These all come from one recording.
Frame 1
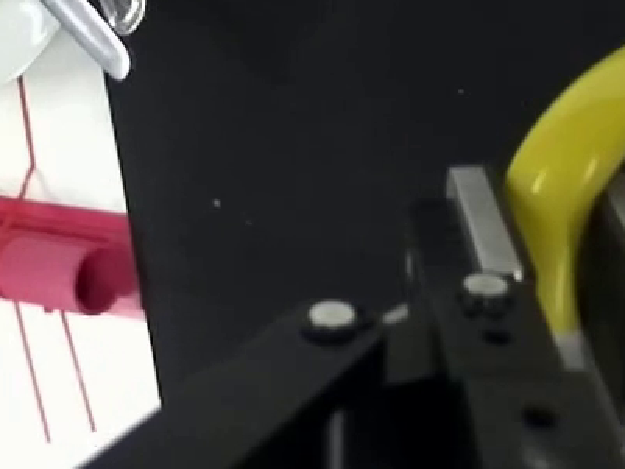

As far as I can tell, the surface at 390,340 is 125 millimetres from the camera.
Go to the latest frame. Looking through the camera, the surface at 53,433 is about 470 millimetres away.
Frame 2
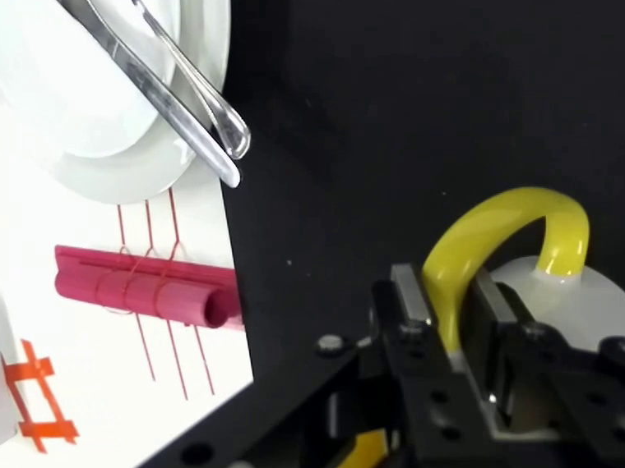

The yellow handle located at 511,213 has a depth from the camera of 161 millimetres.
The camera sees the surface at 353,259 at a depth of 300 millimetres.
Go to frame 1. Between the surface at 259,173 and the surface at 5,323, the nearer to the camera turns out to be the surface at 259,173.
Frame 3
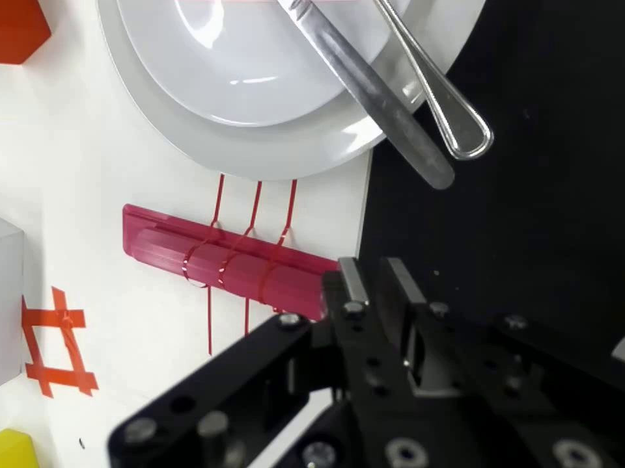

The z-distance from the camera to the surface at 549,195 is 223 millimetres.
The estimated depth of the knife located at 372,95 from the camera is 212 millimetres.
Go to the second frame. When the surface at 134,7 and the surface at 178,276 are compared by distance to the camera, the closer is the surface at 134,7.
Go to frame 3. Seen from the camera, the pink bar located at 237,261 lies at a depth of 284 millimetres.
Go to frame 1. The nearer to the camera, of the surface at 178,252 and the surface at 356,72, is the surface at 356,72.
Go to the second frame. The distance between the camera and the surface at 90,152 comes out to 356 millimetres.
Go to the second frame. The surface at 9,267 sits 506 millimetres from the camera.
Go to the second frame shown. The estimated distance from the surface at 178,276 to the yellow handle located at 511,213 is 263 millimetres.
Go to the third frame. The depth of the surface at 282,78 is 245 millimetres.
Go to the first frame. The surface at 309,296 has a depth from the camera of 360 millimetres.
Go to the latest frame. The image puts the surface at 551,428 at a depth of 77 millimetres.
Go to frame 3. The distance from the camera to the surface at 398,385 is 90 millimetres.
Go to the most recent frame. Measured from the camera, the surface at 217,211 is 305 millimetres away.
